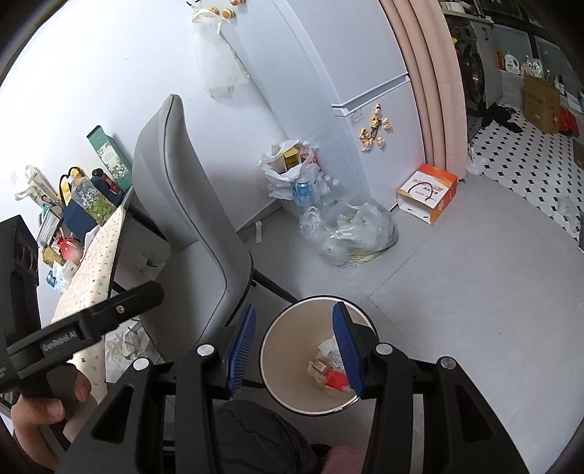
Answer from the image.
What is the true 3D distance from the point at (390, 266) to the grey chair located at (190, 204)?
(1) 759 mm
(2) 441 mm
(1)
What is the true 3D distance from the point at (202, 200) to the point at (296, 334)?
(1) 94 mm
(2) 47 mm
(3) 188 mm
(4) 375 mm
(4)
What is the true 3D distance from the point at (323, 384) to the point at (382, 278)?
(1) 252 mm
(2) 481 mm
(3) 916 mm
(2)
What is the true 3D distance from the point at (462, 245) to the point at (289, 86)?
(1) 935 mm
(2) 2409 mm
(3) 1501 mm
(1)
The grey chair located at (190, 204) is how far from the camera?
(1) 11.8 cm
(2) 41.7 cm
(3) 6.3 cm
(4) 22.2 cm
(2)
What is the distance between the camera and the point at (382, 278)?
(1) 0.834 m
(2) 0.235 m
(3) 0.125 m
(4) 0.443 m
(1)
